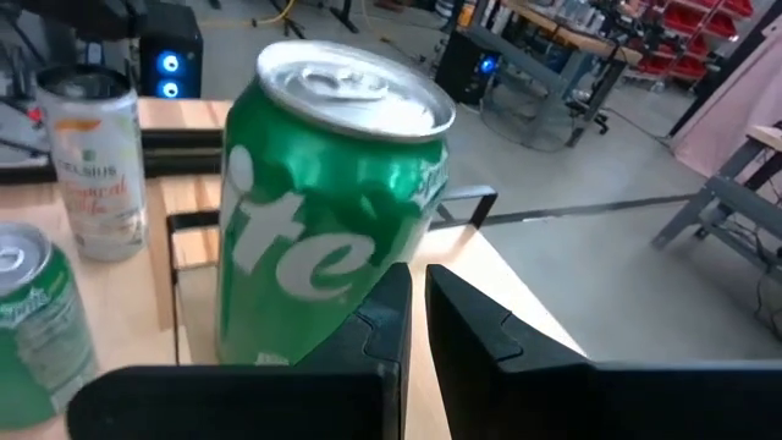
**Sideways adjustment for the green Sprite can near (368,146)? Use a full sentence.**
The lateral move that lines the hand up with the green Sprite can near (368,146) is 0.6 inches left.

**In the picture from the camera on the wrist, what's the up/down difference between the green Sprite can near (368,146) and the gripper's direction line? Use a full sentence.**
Seen from the wrist camera, the green Sprite can near (368,146) sits off the gripper axis vertically, at 1.5 inches up.

